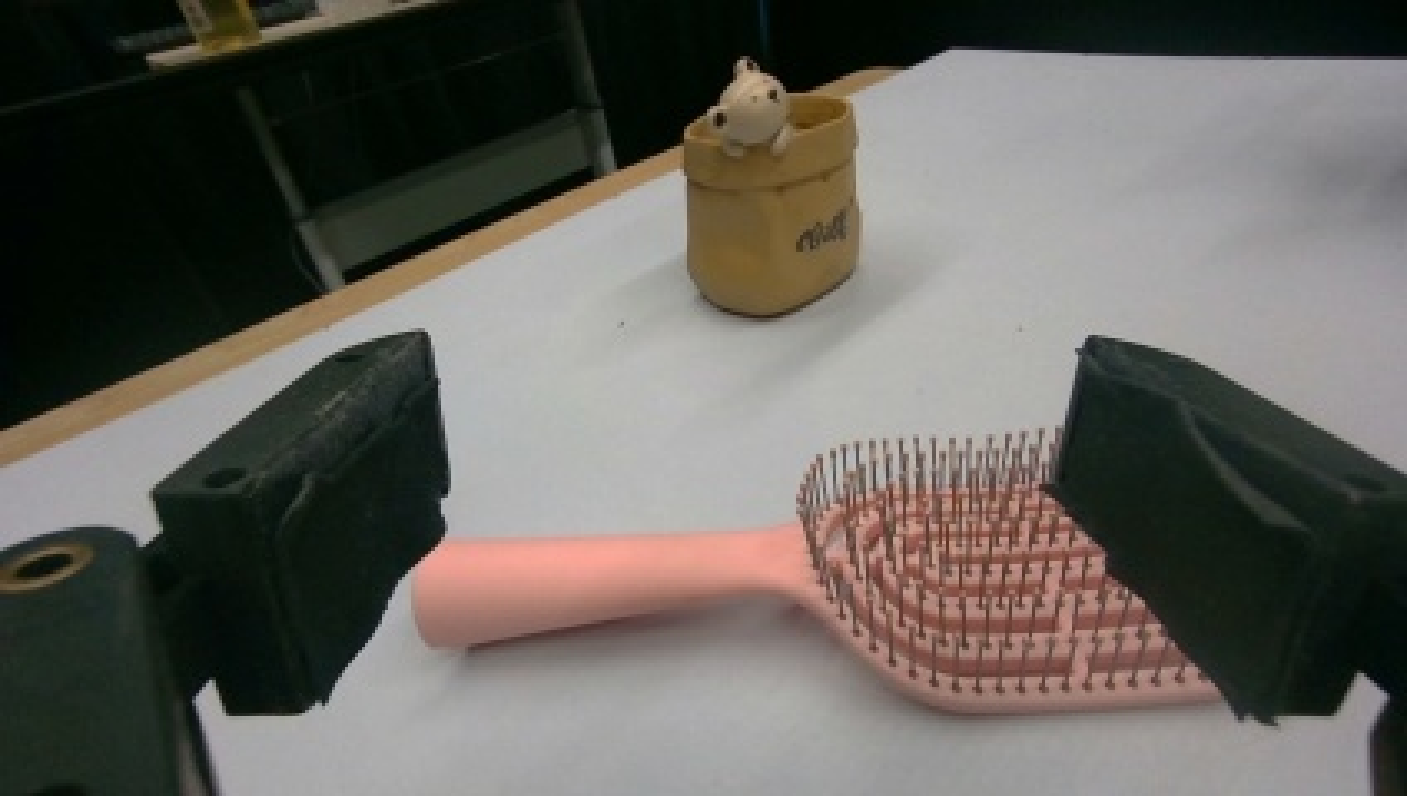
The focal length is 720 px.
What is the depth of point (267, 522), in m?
0.064
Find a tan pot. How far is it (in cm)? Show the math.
Location: (771, 207)
Opposite edges: (767, 73), (776, 312)
Apparent size = sqrt((776 - 767)^2 + (312 - 73)^2) = 239 px
Real size: about 9.8 cm
Depth = focal length * real size / apparent size = 720 * 9.8 / 239 = 29.5 cm
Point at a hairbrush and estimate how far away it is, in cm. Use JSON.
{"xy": [864, 582], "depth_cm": 18.1}
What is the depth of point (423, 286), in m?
0.420
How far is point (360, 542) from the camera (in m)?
0.077
